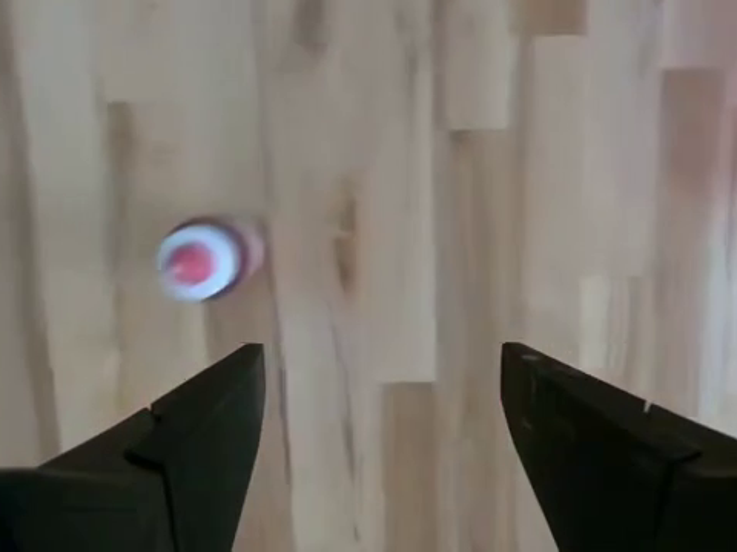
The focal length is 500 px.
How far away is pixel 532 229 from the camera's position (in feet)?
0.948

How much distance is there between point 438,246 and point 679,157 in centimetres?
14.9

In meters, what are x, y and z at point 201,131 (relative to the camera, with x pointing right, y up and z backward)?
(-0.090, 0.078, -0.265)

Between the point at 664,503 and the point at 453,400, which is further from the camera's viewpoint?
the point at 453,400

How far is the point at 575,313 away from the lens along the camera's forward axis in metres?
0.296

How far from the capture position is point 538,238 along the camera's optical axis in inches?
11.41

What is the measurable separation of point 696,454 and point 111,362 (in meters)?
0.279

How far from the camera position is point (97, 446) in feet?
0.200

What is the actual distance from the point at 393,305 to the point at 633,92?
0.181 metres

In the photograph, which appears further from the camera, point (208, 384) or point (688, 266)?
point (688, 266)

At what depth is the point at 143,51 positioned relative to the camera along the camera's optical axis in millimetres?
257

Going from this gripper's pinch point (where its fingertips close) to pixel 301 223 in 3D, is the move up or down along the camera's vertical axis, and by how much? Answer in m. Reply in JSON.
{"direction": "up", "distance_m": 0.048}

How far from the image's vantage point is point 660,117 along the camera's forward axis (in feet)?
0.953

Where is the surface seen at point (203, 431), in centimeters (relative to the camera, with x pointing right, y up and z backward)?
(-2.3, -2.2, -6.9)

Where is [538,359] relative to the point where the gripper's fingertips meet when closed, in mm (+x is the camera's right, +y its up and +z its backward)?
(28, 3, 13)

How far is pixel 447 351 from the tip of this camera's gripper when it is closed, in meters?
0.187

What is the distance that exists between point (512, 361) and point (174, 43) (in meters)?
0.248

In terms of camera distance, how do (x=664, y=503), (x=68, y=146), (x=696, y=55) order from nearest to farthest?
1. (x=664, y=503)
2. (x=68, y=146)
3. (x=696, y=55)

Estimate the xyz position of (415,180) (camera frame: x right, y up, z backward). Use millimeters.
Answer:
(26, 53, -279)

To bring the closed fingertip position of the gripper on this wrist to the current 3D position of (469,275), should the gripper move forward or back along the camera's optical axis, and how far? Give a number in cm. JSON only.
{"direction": "forward", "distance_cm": 17.8}

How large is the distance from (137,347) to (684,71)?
34.5cm

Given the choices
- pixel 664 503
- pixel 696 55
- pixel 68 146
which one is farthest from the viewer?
pixel 696 55

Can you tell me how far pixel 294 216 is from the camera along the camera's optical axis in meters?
0.274

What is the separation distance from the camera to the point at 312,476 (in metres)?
0.289

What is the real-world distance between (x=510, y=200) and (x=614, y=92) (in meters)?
0.084

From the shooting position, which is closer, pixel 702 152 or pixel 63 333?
pixel 63 333

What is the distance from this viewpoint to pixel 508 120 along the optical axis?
0.282 metres
